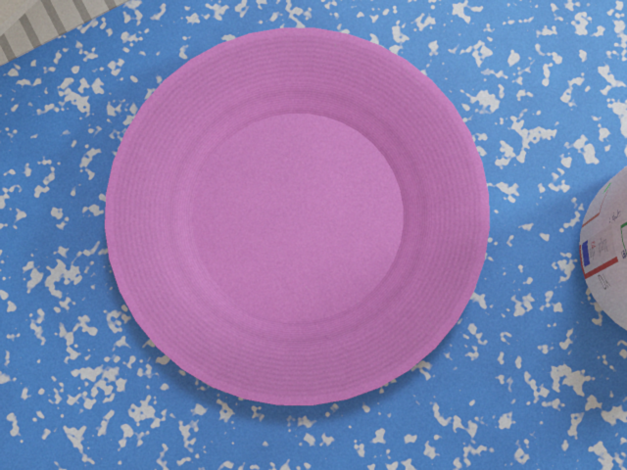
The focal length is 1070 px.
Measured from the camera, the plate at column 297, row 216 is 45.4 cm away.
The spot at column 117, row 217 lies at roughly 44.5 cm from the camera.
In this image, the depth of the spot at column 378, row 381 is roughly 43.1 cm.
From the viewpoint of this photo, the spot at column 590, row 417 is 44.2 cm away.
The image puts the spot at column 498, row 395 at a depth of 44.4 cm.
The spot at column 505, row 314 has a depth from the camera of 45.0 cm.
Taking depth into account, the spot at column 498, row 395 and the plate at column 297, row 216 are 11.3 cm apart.
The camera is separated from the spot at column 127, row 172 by 44.8 cm.
